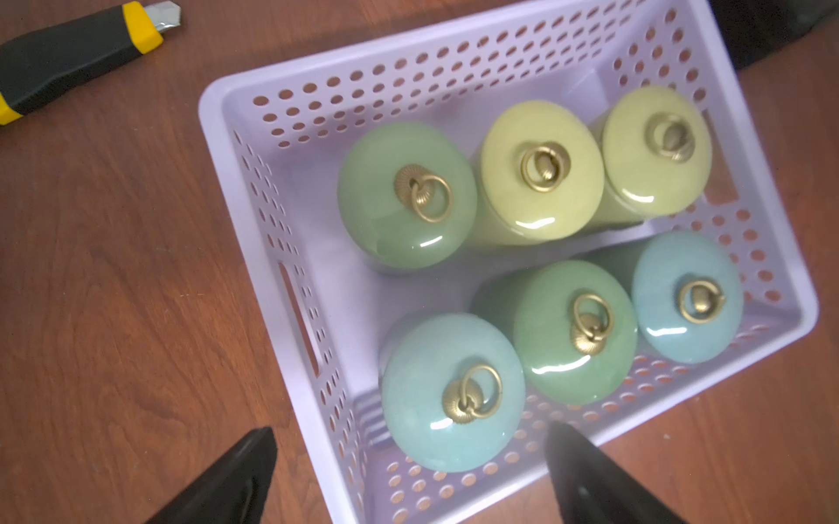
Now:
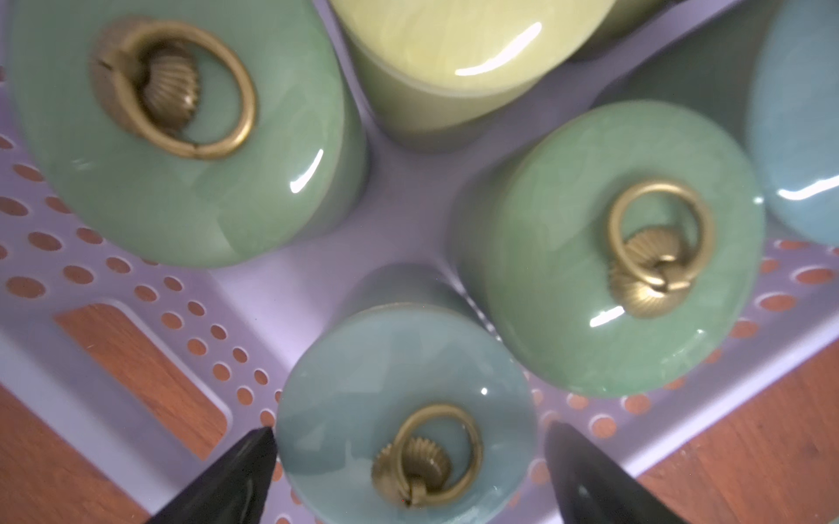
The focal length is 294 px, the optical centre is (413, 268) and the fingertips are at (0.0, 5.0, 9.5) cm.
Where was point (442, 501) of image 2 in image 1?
[481, 418]
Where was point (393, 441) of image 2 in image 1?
[461, 378]
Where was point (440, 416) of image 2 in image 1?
[485, 371]
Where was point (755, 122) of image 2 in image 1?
[635, 289]
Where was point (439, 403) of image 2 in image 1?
[485, 364]
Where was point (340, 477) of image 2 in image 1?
[426, 392]
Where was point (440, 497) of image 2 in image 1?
[480, 415]
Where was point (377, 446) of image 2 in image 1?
[450, 379]
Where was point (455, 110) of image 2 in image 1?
[510, 238]
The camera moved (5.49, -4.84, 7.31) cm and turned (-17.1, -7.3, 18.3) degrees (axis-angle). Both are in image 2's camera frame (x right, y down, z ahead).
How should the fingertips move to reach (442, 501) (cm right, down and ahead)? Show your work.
In image 1: (481, 418)
Lens distortion: small
Without the rotation = (481, 418) rotated by (17.1, 7.3, -18.3) degrees = (543, 292)
Disparity in y = 292 − 501 = -209 px
Pixels from centre = 292 − 268 = 24 px
Depth = (focal length × move down − pixels from centre × move ahead) / disparity = (294 × (-4.84) − 24 × 7.31) / (-209) = (-1422.96 − 175.44) / (-209) = -1598.4 / (-209) = 7.6 cm
Right of the camera ≈ 0.8 cm
Down from the camera ≈ 5.7 cm
From the fingertips = (right, down, depth) − fingertips = (0.8, 5.7, 7.6) − (0.0, 5.0, 9.5) = (0.8, 0.7, -1.9) cm
Would the fingertips close on that exact spot? yes
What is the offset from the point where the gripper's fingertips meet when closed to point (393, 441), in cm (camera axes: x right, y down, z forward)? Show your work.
In image 1: (461, 378)
Lens distortion: small
Without the rotation = (461, 378) rotated by (17.1, 7.3, -18.3) degrees = (514, 263)
Disparity in y = 263 − 441 = -178 px
Pixels from centre = 263 − 268 = -5 px
Depth = (focal length × move down − pixels from centre × move ahead) / disparity = (294 × (-4.84) − (-5) × 7.31) / (-178) = (-1422.96 − (-36.55)) / (-178) = -1386.41 / (-178) = 7.8 cm
Right of the camera ≈ -0.5 cm
Down from the camera ≈ 4.3 cm
From the fingertips = (right, down, depth) − fingertips = (-0.5, 4.3, 7.8) − (0.0, 5.0, 9.5) = (-0.5, -0.7, -1.7) cm
Would the fingertips close on that exact spot? maybe
